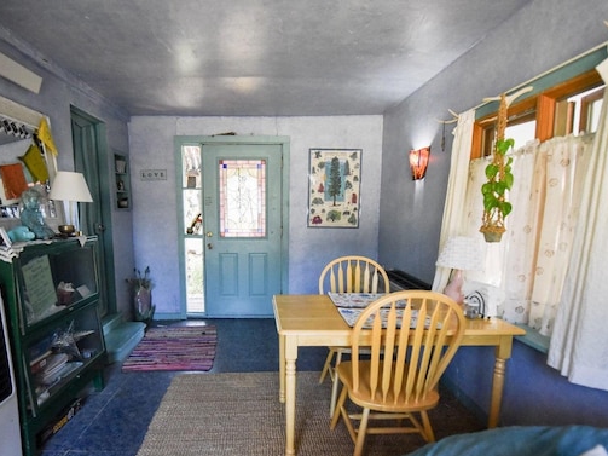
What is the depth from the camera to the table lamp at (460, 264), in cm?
170.7
